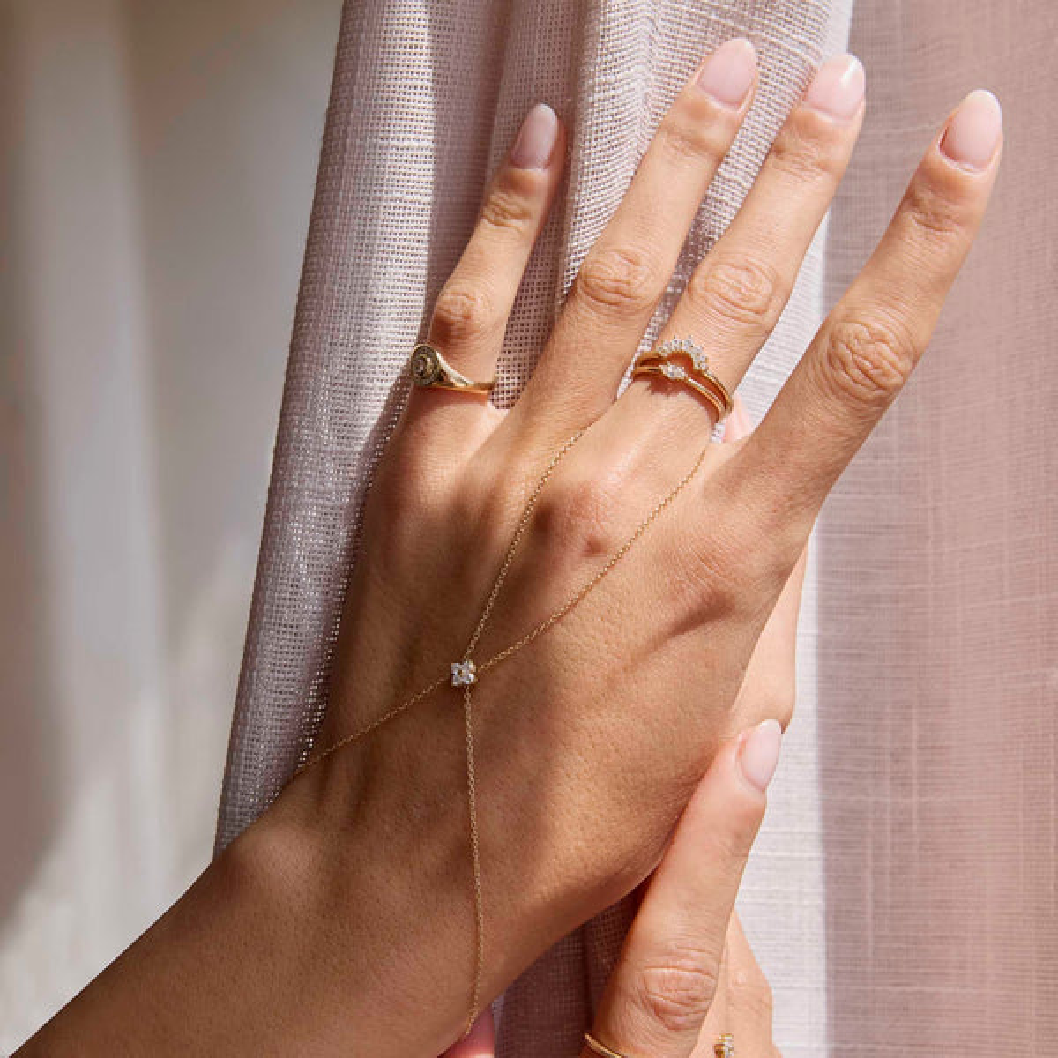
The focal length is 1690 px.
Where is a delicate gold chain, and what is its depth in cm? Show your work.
Position in the image: (484, 669)
Endpoints: (468, 1028), (579, 431)
Span in the image = √((579 - 468)² + (1028 - 431)²) = 607 px
Physical span ≈ 10.6 cm
Distance = focal length × physical span / span in the image = 1690 × 10.6 / 607 = 29.5 cm
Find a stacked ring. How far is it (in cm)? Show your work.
Position in the image: (685, 372)
Endpoints: (649, 350), (730, 401)
Span in the image = √((730 - 649)² + (401 - 350)²) = 96 px
Physical span ≈ 1.7 cm
Distance = focal length × physical span / span in the image = 1690 × 1.7 / 96 = 29.9 cm
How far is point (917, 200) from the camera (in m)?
0.293
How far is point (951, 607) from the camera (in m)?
0.353
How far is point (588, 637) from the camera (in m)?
0.291
